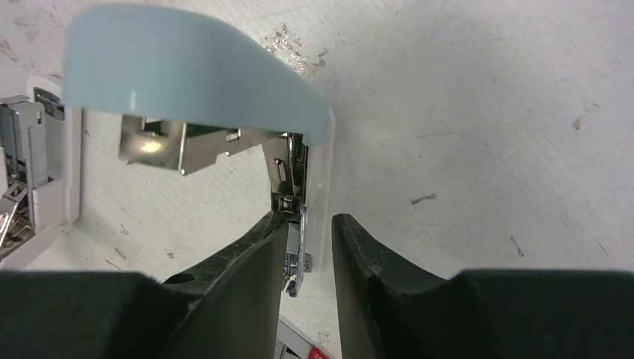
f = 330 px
sensor-to-spot at pixel column 341, row 63 distance - 14.5 cm.
the spot at pixel column 337, row 273 vs the spot at pixel column 564, row 198 nearer camera - The spot at pixel column 337, row 273.
the spot at pixel column 29, row 123 depth estimate - 17.1 cm.
the spot at pixel column 400, row 159 to the spot at pixel column 564, row 198 dist - 7.5 cm.
distant one of the spot at pixel column 400, row 159, the spot at pixel column 46, row 245 - The spot at pixel column 46, row 245.
